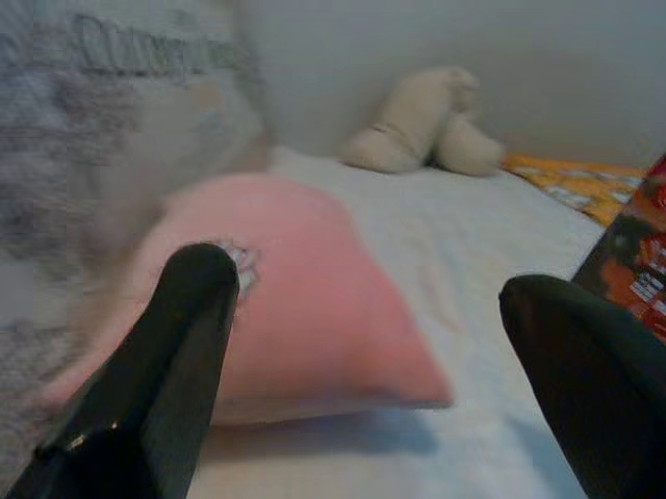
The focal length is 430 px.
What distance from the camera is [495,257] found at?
2.308 ft

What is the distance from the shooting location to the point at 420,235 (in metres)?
0.76

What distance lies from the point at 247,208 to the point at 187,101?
0.39 m

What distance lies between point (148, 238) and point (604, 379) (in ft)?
1.20

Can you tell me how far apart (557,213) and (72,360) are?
0.95 meters

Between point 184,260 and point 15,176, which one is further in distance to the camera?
point 15,176

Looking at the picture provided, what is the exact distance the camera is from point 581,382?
0.07 metres

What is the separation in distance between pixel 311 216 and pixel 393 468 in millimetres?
228

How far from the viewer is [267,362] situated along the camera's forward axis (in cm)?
27.9

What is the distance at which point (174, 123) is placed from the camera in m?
0.62

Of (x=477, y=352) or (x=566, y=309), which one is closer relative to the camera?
(x=566, y=309)

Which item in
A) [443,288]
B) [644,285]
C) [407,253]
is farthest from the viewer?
[407,253]

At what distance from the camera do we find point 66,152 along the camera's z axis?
0.38 metres

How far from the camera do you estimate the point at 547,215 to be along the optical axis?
0.93 m

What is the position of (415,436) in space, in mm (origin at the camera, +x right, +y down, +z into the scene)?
(67, 153, 349)

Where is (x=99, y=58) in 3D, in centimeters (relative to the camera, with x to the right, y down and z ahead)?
(-25.0, -20.5, 44.7)

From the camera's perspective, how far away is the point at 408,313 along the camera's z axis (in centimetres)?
34.8
